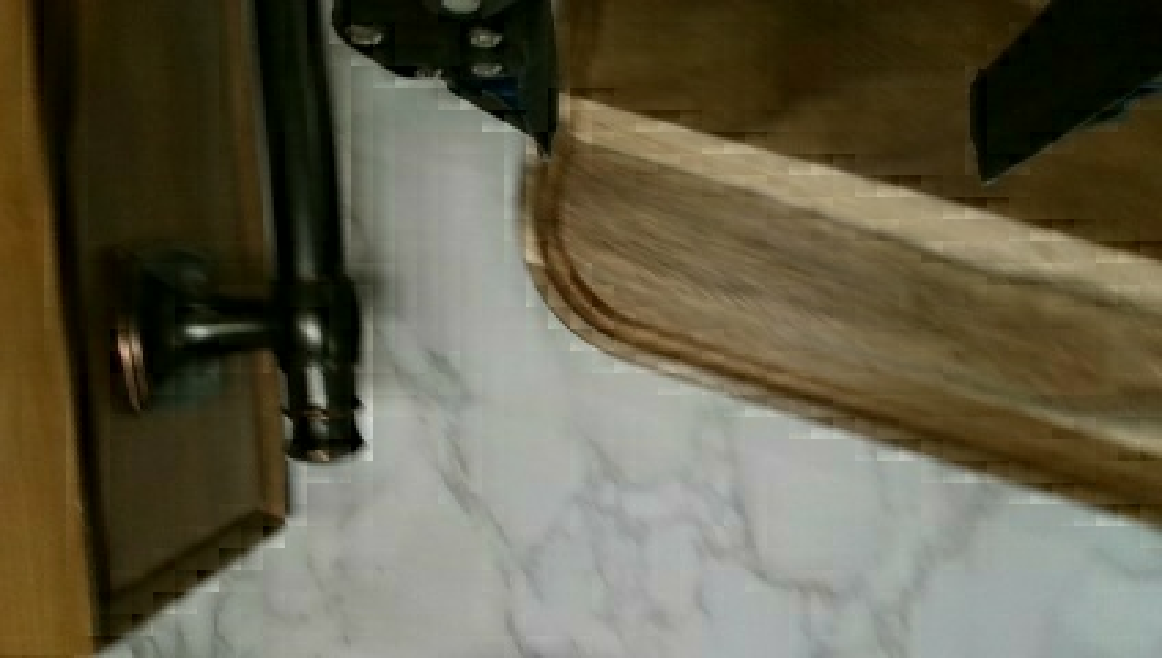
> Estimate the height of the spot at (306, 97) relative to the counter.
~7.9 centimeters
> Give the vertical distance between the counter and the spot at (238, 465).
~3.8 centimeters
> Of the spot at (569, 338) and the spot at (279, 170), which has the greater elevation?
the spot at (279, 170)
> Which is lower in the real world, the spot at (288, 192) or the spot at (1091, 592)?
the spot at (1091, 592)
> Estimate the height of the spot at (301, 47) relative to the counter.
~7.9 centimeters
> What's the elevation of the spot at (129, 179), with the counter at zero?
~8.8 centimeters
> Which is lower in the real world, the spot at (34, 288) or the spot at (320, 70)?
the spot at (320, 70)
